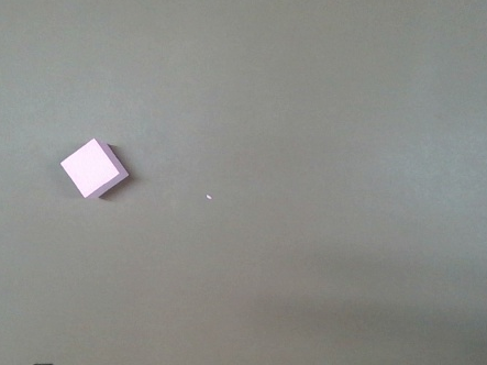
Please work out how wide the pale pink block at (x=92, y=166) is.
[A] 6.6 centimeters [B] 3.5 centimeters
A
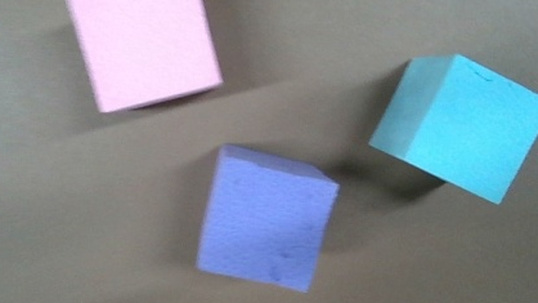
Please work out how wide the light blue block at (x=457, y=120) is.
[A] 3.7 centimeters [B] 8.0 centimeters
B
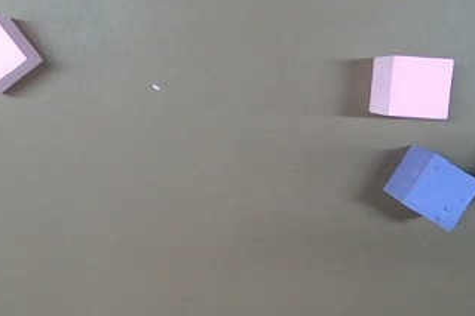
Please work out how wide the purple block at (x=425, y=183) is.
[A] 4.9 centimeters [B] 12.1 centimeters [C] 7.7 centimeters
C
